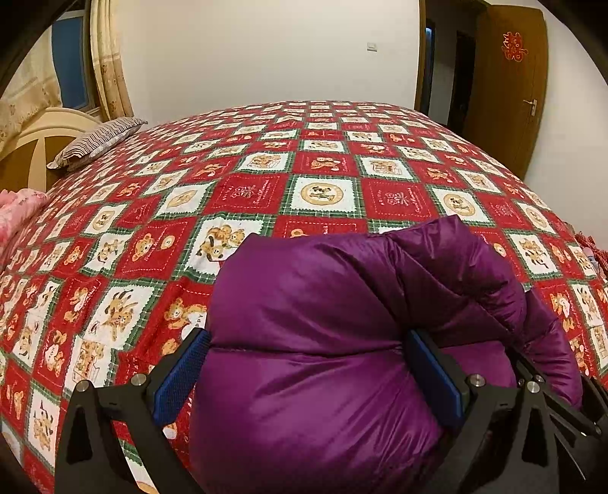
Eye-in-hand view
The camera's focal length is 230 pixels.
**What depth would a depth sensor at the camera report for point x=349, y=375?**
80 mm

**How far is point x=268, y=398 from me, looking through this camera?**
70 mm

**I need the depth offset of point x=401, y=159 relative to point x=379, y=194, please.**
89 mm

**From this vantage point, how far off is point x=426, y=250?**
84 mm

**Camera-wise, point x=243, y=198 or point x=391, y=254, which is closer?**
point x=391, y=254

